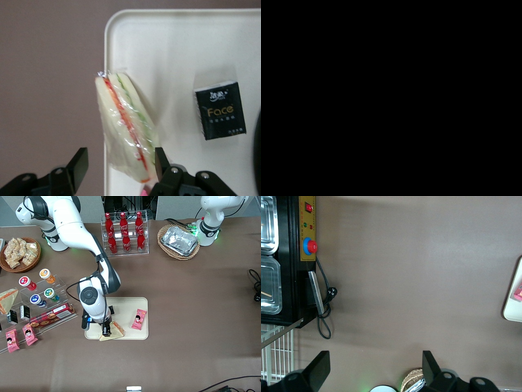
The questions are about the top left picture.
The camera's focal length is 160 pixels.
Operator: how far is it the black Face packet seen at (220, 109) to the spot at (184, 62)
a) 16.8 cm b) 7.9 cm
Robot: b
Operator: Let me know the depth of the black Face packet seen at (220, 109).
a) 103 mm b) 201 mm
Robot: b
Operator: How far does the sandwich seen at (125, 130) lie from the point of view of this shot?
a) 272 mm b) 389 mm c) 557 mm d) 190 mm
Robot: d
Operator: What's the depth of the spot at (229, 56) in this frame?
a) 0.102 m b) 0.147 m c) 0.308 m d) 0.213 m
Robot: d
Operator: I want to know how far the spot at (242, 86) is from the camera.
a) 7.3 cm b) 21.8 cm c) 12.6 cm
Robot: b
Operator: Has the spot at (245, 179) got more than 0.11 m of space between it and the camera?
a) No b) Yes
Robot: b
